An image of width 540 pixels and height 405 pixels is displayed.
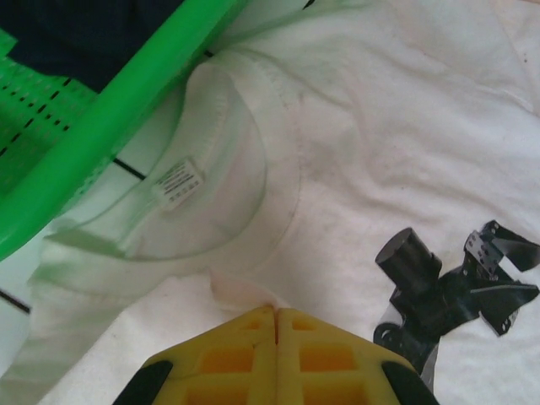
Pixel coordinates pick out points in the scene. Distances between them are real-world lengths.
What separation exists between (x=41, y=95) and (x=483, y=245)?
1.046ft

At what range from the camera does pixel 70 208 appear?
0.204 metres

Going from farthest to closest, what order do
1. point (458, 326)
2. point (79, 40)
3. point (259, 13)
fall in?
point (259, 13)
point (458, 326)
point (79, 40)

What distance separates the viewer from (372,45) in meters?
0.262

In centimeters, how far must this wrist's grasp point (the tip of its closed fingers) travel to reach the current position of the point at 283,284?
12.3

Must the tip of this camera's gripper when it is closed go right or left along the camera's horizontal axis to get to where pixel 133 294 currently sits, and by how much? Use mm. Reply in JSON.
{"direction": "left", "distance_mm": 82}

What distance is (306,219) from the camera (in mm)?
226

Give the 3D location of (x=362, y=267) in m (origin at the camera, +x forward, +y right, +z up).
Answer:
(0.225, 0.064, -0.043)

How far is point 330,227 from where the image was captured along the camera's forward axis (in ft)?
0.746

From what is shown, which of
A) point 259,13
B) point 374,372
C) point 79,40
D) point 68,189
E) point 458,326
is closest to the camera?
point 374,372

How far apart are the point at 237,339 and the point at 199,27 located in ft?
0.397

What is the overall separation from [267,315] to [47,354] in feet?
0.557

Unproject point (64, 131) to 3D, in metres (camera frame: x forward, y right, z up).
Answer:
(0.210, -0.129, 0.046)

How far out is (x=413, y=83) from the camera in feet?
0.855

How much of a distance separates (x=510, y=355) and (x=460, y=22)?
0.865 feet

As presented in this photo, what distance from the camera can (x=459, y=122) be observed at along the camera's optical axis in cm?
26.0

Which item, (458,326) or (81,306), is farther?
(458,326)

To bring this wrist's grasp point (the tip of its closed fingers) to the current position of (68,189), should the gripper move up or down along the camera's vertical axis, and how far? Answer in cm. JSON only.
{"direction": "up", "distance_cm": 4.0}

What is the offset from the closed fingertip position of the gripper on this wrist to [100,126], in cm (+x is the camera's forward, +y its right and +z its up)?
(2.7, -6.3, 6.3)

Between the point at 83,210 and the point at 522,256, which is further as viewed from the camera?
the point at 522,256

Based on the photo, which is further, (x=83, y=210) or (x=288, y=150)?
(x=288, y=150)

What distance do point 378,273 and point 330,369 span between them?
16.5 cm

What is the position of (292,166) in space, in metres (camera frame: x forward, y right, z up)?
(0.232, 0.017, 0.026)

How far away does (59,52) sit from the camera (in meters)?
0.197

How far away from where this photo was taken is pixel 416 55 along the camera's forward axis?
0.873ft

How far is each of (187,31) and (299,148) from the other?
0.394 feet

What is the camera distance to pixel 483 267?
0.238 m
